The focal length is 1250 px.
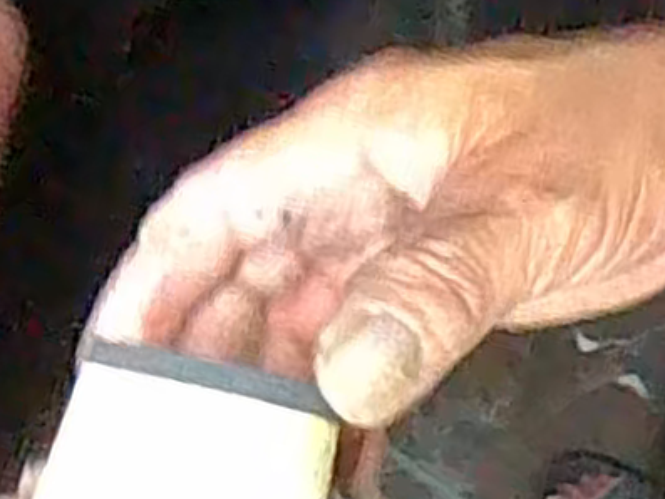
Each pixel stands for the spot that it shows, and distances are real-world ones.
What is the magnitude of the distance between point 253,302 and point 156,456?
7.6cm

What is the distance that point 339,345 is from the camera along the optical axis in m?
0.225

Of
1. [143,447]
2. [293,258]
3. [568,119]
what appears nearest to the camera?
[143,447]

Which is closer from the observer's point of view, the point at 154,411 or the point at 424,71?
the point at 154,411

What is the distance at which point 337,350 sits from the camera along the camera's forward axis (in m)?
0.224

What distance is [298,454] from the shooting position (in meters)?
0.232

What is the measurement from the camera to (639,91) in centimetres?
26.0

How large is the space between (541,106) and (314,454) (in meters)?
0.084

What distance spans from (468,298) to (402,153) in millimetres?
44

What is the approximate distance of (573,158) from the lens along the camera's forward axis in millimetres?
247

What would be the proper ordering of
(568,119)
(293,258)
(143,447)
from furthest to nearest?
(293,258), (568,119), (143,447)

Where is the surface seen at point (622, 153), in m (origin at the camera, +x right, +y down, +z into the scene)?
(0.058, -0.019, 0.251)

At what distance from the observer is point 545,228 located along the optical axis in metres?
0.242

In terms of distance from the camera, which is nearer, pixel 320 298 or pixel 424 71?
pixel 424 71

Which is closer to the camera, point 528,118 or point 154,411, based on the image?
point 154,411

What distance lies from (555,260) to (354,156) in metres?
0.050

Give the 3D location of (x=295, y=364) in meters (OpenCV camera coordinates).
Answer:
(-0.009, 0.028, 0.310)

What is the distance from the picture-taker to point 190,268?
27.5 cm

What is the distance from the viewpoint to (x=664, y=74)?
265 millimetres

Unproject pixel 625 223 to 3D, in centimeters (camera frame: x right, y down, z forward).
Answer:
(5.9, -0.5, 25.1)

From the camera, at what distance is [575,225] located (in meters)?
0.243

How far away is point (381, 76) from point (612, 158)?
0.176ft
